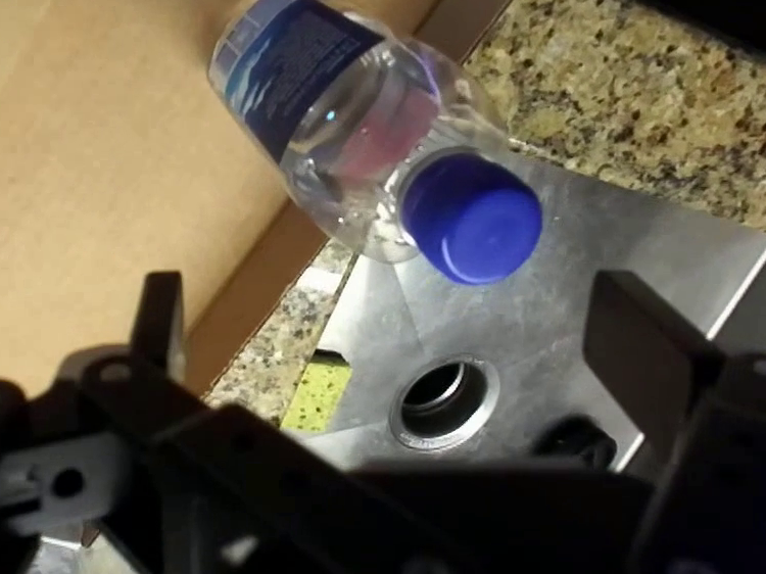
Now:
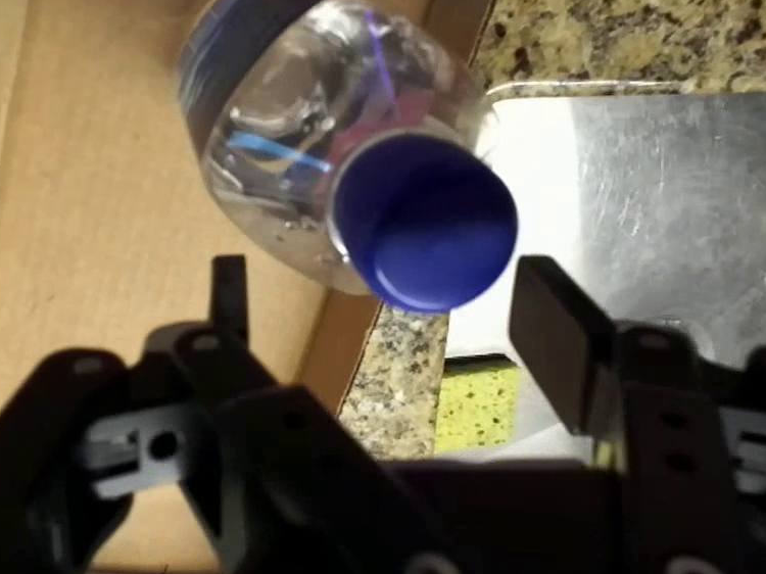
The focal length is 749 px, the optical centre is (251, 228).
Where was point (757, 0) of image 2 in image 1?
[636, 113]
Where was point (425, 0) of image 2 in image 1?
[415, 24]
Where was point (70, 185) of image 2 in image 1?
[70, 83]
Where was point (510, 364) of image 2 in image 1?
[344, 363]
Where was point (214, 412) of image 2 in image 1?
on the gripper
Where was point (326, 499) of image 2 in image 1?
on the gripper
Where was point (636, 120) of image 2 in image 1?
hidden
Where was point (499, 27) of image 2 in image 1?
hidden
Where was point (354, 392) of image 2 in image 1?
[243, 342]
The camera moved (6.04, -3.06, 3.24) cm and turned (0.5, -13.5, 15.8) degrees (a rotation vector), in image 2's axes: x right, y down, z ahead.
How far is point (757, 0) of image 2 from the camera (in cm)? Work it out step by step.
In image 1: (636, 113)
Lens distortion: small
Corrected for the turn = (636, 113) rotated by (-0.5, 13.5, -15.8) degrees = (835, -42)
Disparity in x = 835 − 757 = 78 px
Pixels from centre = 835 − 251 = 584 px
Depth = (focal length × move right − pixels from centre × move ahead) ÷ disparity = (749 × 6.04 − 584 × 3.24) ÷ 78 = (4523.96 − 1892.16) ÷ 78 = 2631.8 ÷ 78 = 33.7 cm
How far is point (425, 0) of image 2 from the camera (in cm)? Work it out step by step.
In image 1: (415, 24)
Lens distortion: small
Corrected for the turn = (415, 24) rotated by (-0.5, 13.5, -15.8) degrees = (542, -49)
Disparity in x = 542 − 425 = 117 px
Pixels from centre = 542 − 251 = 291 px
Depth = (focal length × move right − pixels from centre × move ahead) ÷ disparity = (749 × 6.04 − 291 × 3.24) ÷ 117 = (4523.96 − 942.84) ÷ 117 = 3581.12 ÷ 117 = 30.6 cm
